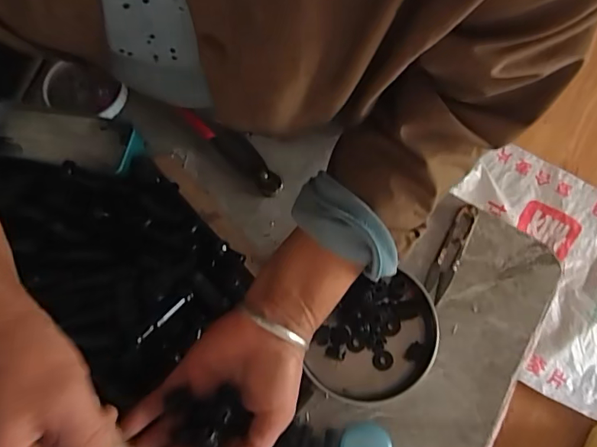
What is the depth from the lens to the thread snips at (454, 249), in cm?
49.6
